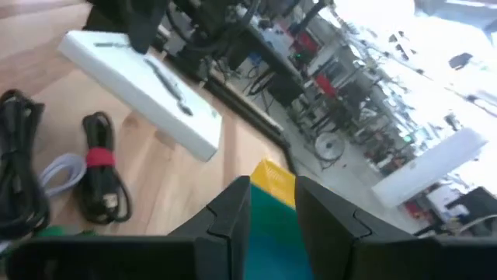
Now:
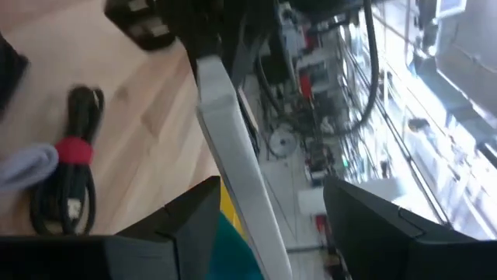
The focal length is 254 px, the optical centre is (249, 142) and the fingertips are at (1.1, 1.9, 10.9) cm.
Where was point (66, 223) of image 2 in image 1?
[109, 211]
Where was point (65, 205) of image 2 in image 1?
[103, 199]
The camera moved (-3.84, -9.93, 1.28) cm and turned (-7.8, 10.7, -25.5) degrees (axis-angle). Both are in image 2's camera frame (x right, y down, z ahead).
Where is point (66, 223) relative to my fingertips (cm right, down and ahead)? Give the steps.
Same point in image 1: (109, 211)
Lens distortion: small
Corrected for the turn = (109, 211) rotated by (7.8, -10.7, 25.5) degrees = (31, 97)
Disparity in y = 97 - 223 = -126 px
Pixels from centre = 97 - 142 = -45 px
Depth = (focal length * move down - pixels from centre * move ahead) / disparity = (254 * (-9.93) - (-45) * 1.28) / (-126) = (-2522.22 - (-57.6)) / (-126) = -2464.62 / (-126) = 19.6 cm
Right of the camera ≈ -14.4 cm
Down from the camera ≈ 6.3 cm
Offset = (right, down, depth) - fingertips = (-14.4, 6.3, 19.6) - (1.1, 1.9, 10.9) = (-15.5, 4.4, 8.7) cm
Would closing now pinch that exact spot? no
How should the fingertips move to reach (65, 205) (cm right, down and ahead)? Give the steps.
Same point in image 1: (103, 199)
Lens distortion: small
Corrected for the turn = (103, 199) rotated by (7.8, -10.7, 25.5) degrees = (29, 81)
Disparity in y = 81 - 205 = -124 px
Pixels from centre = 81 - 142 = -61 px
Depth = (focal length * move down - pixels from centre * move ahead) / disparity = (254 * (-9.93) - (-61) * 1.28) / (-124) = (-2522.22 - (-78.08)) / (-124) = -2444.14 / (-124) = 19.7 cm
Right of the camera ≈ -14.5 cm
Down from the camera ≈ 5.0 cm
Offset = (right, down, depth) - fingertips = (-14.5, 5.0, 19.7) - (1.1, 1.9, 10.9) = (-15.6, 3.1, 8.8) cm
Would closing now pinch that exact spot? no
